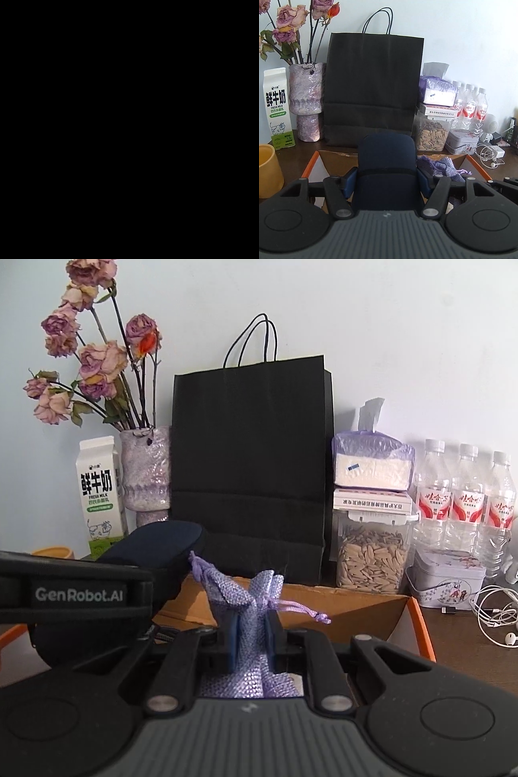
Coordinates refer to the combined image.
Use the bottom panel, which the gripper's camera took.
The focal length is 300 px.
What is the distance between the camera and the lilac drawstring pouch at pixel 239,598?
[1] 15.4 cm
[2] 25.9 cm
[1]
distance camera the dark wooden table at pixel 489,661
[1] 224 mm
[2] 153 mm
[1]
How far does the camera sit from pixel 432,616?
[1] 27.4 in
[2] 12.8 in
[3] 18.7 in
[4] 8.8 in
[2]
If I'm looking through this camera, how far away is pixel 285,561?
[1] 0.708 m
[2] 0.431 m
[2]
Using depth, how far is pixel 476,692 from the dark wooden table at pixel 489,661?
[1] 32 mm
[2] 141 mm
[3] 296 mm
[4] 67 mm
[3]
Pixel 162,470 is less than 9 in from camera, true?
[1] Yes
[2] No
[2]
